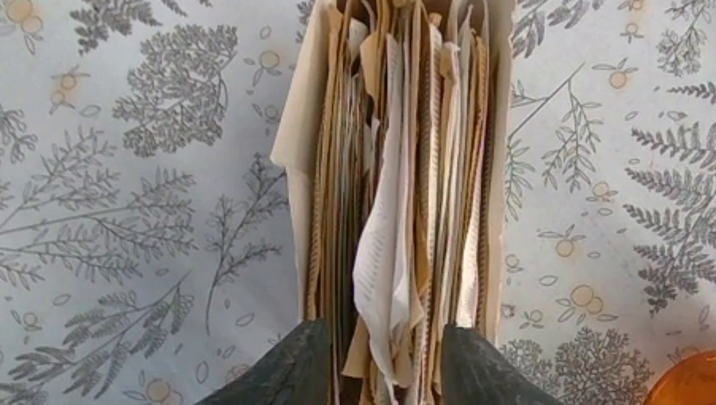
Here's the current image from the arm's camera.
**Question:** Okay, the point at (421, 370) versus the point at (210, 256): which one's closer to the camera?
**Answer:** point at (421, 370)

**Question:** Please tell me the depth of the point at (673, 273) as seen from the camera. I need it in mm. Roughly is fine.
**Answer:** 321

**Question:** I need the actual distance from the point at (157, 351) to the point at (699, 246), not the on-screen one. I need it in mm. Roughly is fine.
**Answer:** 263

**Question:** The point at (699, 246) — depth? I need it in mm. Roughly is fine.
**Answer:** 323

